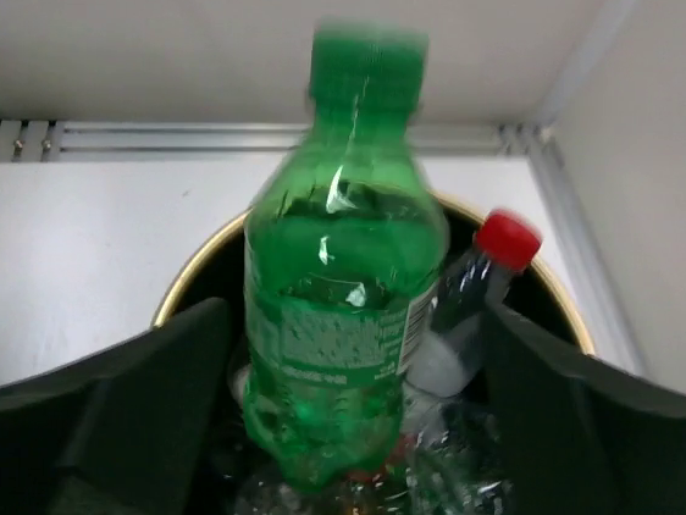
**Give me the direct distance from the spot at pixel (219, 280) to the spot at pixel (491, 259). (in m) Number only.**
0.145

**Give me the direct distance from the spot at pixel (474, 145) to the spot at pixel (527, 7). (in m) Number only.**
0.185

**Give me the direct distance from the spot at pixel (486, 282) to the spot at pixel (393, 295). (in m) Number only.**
0.120

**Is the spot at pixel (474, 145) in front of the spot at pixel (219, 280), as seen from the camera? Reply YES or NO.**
NO

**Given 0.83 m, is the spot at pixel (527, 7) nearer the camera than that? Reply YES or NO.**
YES

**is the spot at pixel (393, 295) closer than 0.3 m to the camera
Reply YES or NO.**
YES

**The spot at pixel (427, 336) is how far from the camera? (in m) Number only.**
0.260

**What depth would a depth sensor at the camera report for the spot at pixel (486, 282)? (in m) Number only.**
0.252

